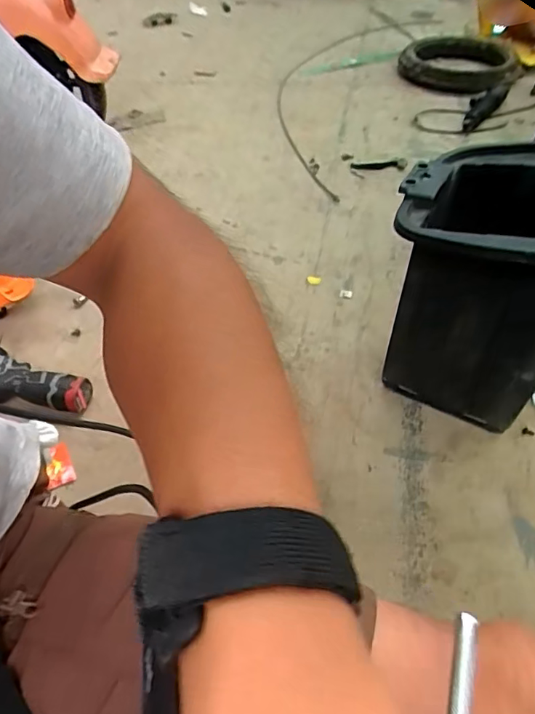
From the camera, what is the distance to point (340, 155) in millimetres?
1219

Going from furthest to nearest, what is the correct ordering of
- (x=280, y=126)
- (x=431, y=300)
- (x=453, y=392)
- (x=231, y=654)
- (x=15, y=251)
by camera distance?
(x=280, y=126) > (x=453, y=392) > (x=431, y=300) > (x=15, y=251) > (x=231, y=654)

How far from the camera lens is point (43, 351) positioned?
0.84m

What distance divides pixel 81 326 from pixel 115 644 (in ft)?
2.19

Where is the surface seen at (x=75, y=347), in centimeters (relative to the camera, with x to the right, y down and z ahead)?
(-31.8, -1.6, 83.6)

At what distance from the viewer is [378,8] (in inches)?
67.08

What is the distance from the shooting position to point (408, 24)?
1.79 metres

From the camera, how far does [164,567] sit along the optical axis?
13.2 cm

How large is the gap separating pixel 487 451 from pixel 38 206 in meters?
0.67

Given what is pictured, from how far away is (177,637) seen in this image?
0.13 metres

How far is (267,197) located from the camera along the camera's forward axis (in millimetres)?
1196

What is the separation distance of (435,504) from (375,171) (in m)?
0.80

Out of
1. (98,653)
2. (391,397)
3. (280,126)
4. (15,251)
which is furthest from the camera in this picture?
(280,126)

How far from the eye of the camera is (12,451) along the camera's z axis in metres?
0.35

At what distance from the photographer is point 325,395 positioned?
0.78 meters

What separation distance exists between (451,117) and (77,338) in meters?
1.11

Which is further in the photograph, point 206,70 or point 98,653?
point 206,70

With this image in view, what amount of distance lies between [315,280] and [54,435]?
2.092 ft

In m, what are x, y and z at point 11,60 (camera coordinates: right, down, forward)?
(-0.092, -0.106, 0.180)

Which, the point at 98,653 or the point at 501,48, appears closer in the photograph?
the point at 98,653

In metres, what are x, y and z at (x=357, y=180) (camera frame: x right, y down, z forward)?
(0.199, -0.391, 1.118)

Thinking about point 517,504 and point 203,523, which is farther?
point 517,504

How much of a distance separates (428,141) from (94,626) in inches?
52.54
